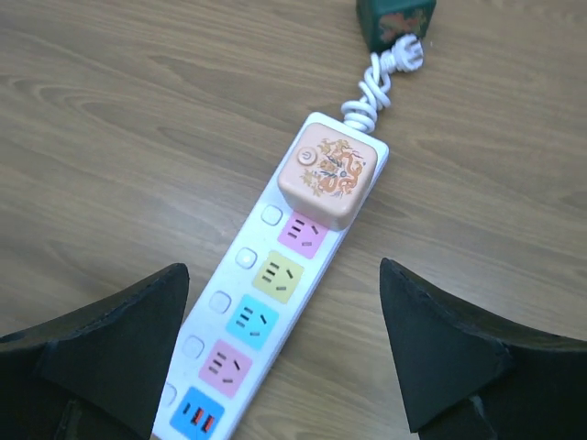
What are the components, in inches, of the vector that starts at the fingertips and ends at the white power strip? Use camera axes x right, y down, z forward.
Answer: (-1.7, 2.6, 5.6)
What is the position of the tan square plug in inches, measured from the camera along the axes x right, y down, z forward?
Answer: (0.8, -1.2, 9.7)
